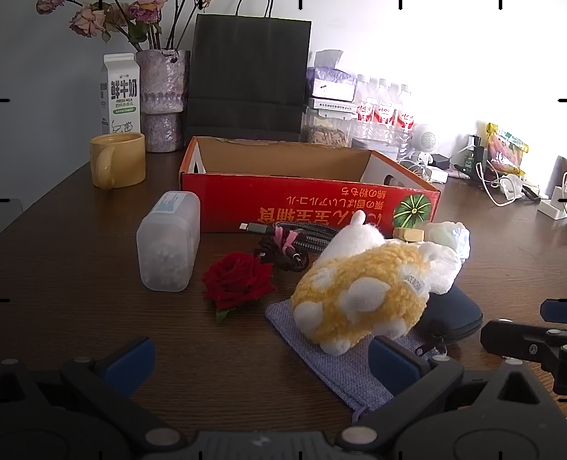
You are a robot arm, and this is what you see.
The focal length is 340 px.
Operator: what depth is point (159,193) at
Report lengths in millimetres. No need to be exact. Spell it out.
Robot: four hundred ninety millimetres
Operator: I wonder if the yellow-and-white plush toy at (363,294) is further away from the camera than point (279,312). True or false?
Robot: false
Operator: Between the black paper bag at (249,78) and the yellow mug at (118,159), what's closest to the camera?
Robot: the yellow mug
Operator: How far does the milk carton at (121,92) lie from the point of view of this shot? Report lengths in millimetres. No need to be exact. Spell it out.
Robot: five hundred ninety-seven millimetres
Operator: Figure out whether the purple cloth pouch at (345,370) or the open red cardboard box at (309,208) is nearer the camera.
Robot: the purple cloth pouch
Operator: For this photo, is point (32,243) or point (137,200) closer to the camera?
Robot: point (32,243)
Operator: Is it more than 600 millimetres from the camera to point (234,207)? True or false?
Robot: false
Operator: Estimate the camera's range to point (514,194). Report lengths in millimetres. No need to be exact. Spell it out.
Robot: seven hundred ninety-two millimetres
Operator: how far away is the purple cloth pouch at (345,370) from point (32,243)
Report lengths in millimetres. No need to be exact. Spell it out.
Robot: three hundred sixty-five millimetres
